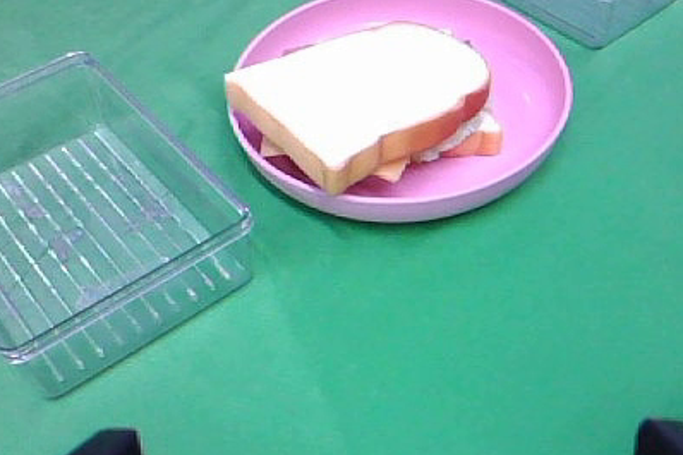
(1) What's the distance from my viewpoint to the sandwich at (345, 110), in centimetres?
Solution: It's 47.9 cm away.
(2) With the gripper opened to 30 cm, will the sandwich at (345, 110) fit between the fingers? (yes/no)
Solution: Yes
